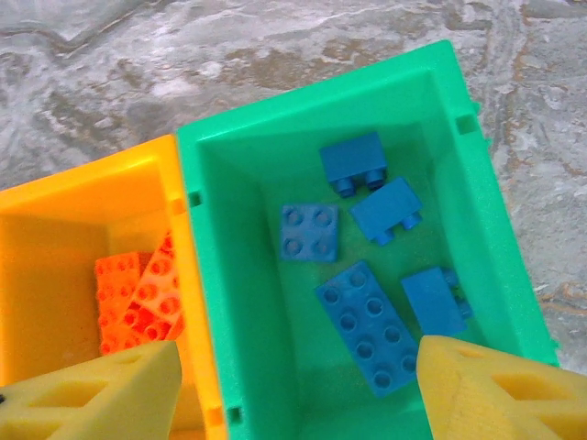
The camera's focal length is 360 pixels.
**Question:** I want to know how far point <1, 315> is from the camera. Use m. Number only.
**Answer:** 0.178

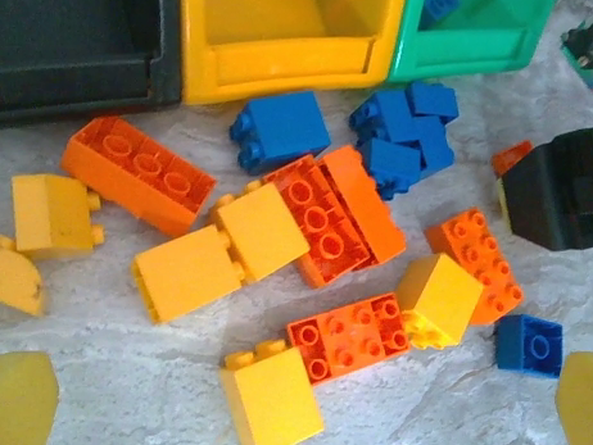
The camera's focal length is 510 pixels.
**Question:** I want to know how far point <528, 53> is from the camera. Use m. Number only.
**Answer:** 0.330

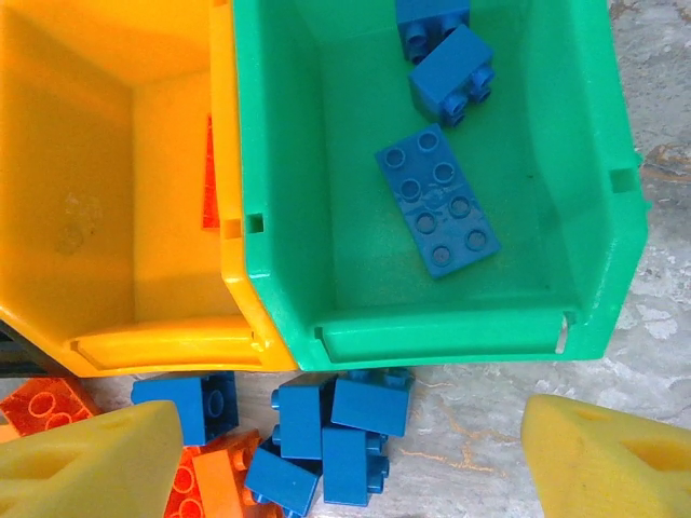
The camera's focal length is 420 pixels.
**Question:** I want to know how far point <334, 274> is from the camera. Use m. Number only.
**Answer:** 0.209

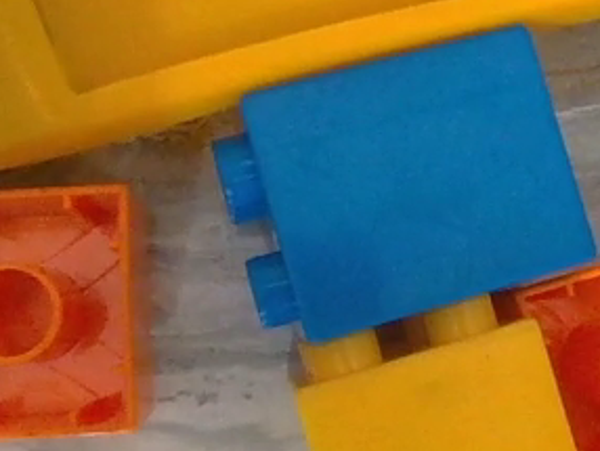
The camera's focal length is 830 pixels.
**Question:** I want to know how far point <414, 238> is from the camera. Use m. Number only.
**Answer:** 0.101

